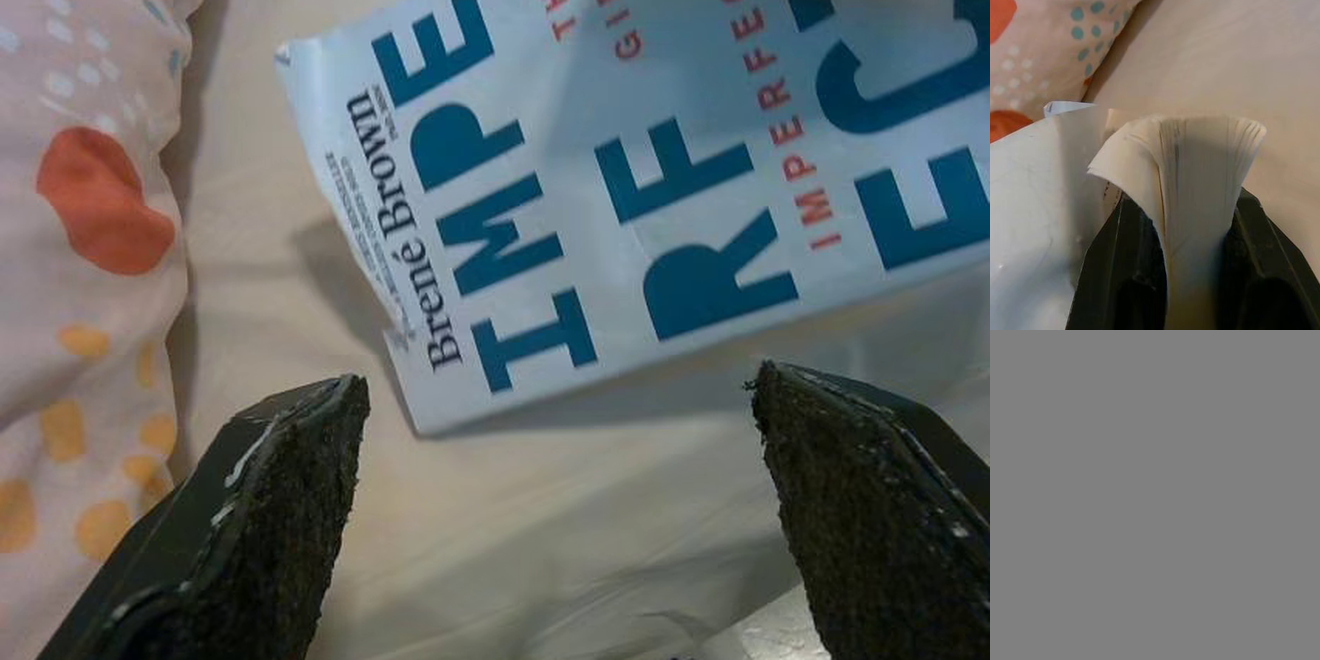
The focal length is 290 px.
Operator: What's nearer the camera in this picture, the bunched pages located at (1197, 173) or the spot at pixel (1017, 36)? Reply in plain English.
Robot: That's the bunched pages located at (1197, 173).
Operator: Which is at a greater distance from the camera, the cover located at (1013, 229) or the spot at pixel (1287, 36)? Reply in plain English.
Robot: The spot at pixel (1287, 36), by depth.
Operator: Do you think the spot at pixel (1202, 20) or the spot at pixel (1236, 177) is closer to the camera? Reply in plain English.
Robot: The closer one is the spot at pixel (1236, 177).
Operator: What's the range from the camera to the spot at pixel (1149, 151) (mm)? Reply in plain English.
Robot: It's roughly 66 millimeters from the lens.
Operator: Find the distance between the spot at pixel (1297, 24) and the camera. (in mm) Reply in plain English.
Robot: About 224 millimeters.
